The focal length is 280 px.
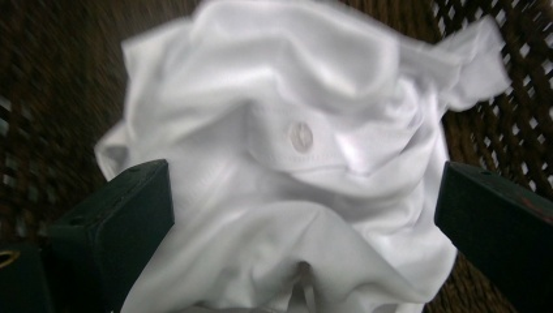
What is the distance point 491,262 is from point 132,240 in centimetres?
9.1

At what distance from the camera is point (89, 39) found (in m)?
0.19

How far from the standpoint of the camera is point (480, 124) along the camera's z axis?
19.4 cm

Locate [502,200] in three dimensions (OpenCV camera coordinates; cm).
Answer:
(5.6, 1.1, 6.9)

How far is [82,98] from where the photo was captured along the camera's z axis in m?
0.18

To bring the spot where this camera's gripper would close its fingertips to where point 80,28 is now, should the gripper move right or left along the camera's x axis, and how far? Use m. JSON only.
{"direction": "left", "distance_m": 0.143}

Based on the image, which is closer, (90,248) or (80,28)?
(90,248)

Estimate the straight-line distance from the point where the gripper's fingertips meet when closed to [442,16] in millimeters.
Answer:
194

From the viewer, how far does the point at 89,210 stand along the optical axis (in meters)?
0.06

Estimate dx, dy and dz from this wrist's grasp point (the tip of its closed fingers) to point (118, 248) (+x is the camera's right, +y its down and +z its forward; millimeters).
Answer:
(-46, 14, -49)

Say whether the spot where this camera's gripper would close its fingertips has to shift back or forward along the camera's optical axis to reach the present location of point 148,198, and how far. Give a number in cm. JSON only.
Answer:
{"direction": "back", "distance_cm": 3.4}

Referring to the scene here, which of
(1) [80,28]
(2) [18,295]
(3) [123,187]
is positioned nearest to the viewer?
(2) [18,295]

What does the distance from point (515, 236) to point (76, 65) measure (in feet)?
0.77

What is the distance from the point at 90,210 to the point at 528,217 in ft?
0.32

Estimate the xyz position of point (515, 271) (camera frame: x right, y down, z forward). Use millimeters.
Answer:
(55, 27, 65)

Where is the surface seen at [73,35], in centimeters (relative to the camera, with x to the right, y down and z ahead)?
(-13.6, -8.1, 18.9)

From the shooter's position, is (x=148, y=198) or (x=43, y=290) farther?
(x=148, y=198)

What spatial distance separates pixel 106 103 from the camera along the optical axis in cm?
18.2

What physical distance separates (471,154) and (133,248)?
210 mm

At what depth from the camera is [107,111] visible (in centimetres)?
18.1

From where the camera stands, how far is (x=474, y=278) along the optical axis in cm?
17.5

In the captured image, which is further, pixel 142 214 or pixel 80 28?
pixel 80 28

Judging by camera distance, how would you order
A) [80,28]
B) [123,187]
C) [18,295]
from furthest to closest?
1. [80,28]
2. [123,187]
3. [18,295]

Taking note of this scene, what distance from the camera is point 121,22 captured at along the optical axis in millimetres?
196

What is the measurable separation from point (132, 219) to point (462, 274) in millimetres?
194

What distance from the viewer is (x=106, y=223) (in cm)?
6.1
